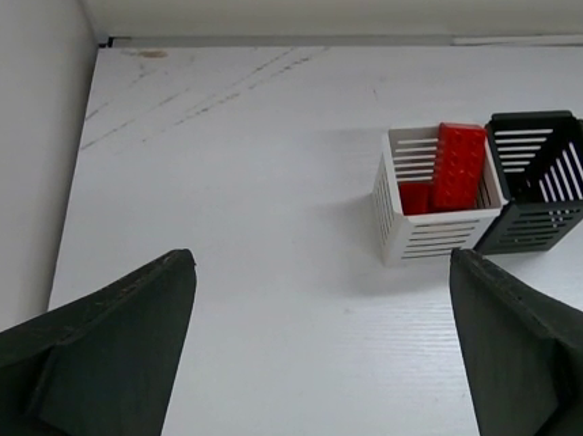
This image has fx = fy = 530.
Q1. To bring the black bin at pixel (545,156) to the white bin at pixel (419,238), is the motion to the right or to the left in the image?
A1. left

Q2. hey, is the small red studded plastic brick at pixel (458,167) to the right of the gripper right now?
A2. yes

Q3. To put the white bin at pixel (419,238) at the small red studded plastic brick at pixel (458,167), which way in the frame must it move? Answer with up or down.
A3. up

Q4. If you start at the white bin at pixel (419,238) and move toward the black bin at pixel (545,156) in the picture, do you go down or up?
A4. up

